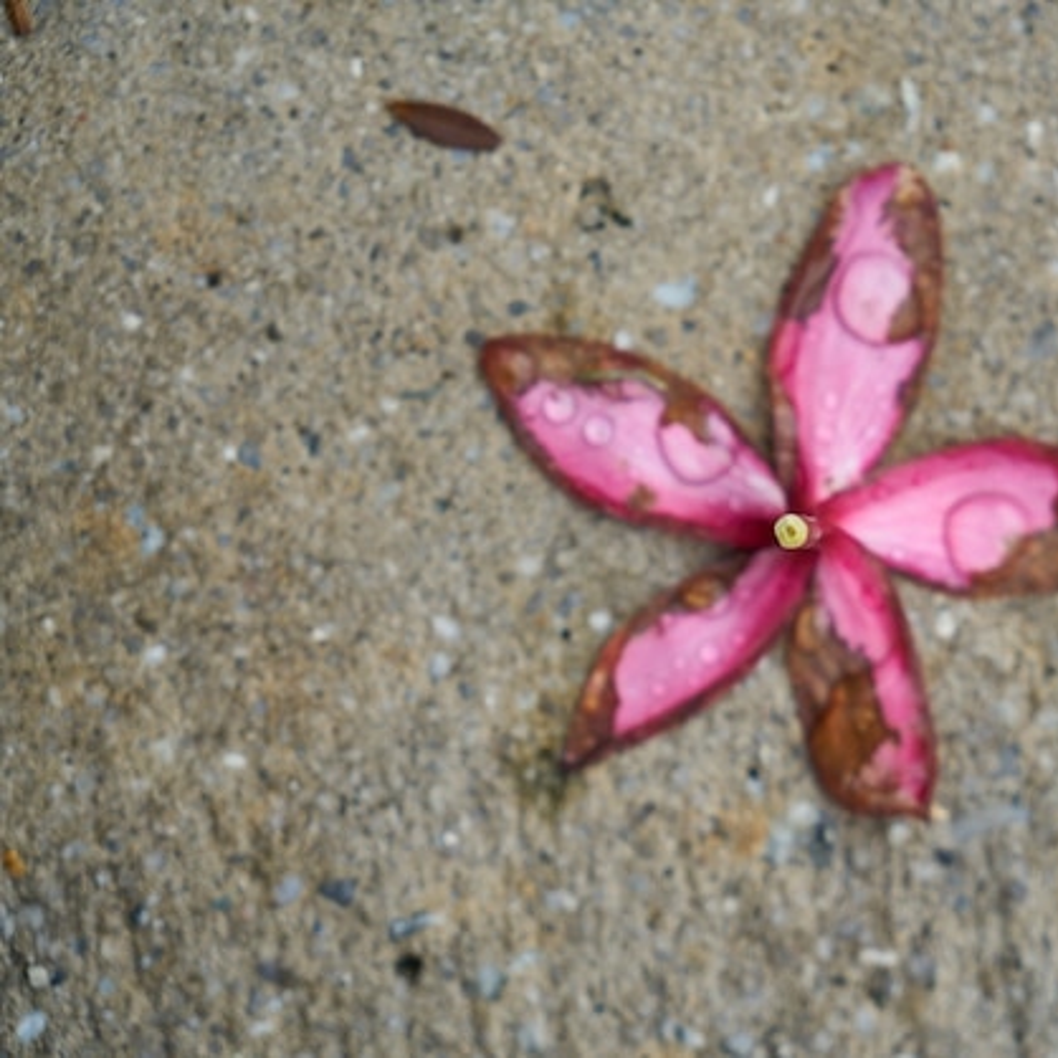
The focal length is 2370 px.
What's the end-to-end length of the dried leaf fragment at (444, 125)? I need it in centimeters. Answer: Best guess, 1.4 centimeters.
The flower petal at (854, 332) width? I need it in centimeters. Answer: 1.7 centimeters
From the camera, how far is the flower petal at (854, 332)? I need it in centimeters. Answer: It's roughly 25.8 centimeters from the lens.
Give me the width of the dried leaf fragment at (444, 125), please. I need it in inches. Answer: That'd be about 0.2 inches.
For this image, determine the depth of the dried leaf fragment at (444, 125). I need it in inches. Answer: It's about 10.8 inches away.
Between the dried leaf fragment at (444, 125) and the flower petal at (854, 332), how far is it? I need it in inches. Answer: I get 2.2 inches.
